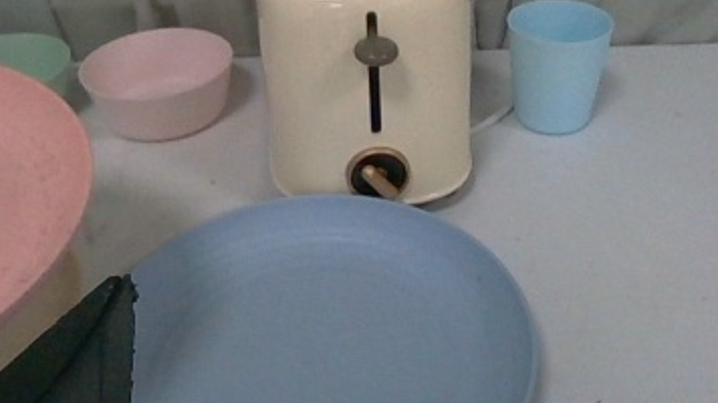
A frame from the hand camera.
Prompt: By how much should the gripper move forward to bring its tips level with the cream toaster? Report lengths in cm.
Response: 33.4 centimetres

Prompt: By how much should the gripper move forward to bring its tips level with the blue plate near (335, 367)? Report lengths in cm.
Response: 21.6 centimetres

Prompt: Relative to the gripper's current aim, how far over and up or down is the blue plate near (335, 367)? Report lengths in cm.
Response: Left: 2.4 centimetres, down: 26.0 centimetres

Prompt: The cream toaster, relative to the gripper: left side or right side?
Response: Left

